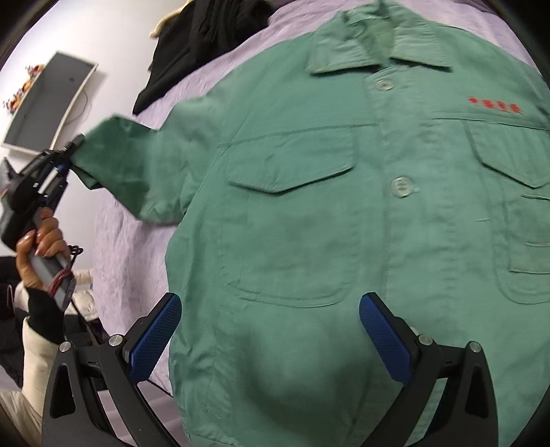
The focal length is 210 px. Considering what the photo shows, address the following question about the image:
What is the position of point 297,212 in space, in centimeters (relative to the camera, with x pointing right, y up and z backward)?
(2.4, 1.9, -17.8)

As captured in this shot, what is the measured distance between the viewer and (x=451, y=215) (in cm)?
11.2

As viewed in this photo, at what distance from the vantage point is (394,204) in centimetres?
13.8

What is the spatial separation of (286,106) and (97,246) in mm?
696

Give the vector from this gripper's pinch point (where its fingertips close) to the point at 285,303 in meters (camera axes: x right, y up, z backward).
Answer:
(0.012, -0.019, -0.039)

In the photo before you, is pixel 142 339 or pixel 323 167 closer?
pixel 142 339

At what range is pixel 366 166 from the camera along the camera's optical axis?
0.150 m

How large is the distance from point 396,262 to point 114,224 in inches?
22.25

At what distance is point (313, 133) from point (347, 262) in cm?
11.8

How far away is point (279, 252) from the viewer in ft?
0.596

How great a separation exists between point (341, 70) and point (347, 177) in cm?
13.3

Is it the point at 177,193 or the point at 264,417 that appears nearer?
the point at 264,417

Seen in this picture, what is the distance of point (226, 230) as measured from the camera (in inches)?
8.54

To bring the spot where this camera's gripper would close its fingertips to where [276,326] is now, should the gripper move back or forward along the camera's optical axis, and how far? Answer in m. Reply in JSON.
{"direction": "forward", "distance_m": 0.037}

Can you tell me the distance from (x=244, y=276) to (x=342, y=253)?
9.2 centimetres

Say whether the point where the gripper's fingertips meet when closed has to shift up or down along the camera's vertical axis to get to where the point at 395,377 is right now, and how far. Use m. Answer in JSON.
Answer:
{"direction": "down", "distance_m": 0.021}

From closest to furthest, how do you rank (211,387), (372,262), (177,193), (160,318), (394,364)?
(394,364), (160,318), (372,262), (211,387), (177,193)

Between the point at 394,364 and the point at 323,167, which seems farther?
the point at 323,167

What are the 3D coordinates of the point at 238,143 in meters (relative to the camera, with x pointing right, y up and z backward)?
(-0.035, 0.103, -0.224)

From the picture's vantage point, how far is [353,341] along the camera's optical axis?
0.428 feet

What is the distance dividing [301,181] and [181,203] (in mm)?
170

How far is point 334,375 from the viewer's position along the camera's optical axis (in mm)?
128

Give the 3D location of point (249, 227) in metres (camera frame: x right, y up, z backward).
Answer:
(-0.019, 0.007, -0.202)

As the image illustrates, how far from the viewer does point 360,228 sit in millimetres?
149

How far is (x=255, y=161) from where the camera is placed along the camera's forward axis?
0.678 feet

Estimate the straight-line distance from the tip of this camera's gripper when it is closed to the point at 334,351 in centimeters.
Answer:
6.9

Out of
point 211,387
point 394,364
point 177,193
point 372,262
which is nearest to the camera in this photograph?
point 394,364
